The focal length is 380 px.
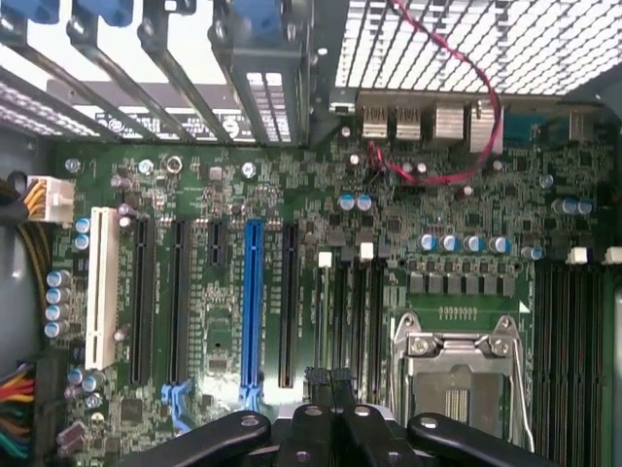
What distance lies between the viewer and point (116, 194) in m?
0.216

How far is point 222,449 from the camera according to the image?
8.7 cm

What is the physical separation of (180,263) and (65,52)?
116mm

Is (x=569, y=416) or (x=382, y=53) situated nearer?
(x=382, y=53)

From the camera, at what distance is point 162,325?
0.215m

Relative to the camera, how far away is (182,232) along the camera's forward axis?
208 mm

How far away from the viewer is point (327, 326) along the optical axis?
21.5 centimetres

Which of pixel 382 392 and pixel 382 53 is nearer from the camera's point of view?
pixel 382 53

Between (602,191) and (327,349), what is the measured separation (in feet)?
0.604

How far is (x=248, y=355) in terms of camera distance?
20.6 cm

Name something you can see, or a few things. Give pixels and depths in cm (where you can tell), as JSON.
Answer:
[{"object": "red wire", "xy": [497, 111]}, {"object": "metal CPU socket", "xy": [466, 374], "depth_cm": 21.3}]

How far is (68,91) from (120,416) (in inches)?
6.73

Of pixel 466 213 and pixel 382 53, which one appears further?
pixel 466 213

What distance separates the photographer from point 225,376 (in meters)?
0.215

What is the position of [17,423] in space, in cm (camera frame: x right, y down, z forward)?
(-14.4, 9.1, 18.6)

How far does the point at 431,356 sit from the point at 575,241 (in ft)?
0.349

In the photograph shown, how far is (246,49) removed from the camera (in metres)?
0.110

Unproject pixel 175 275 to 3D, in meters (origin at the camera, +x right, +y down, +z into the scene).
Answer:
(-0.074, 0.021, 0.210)
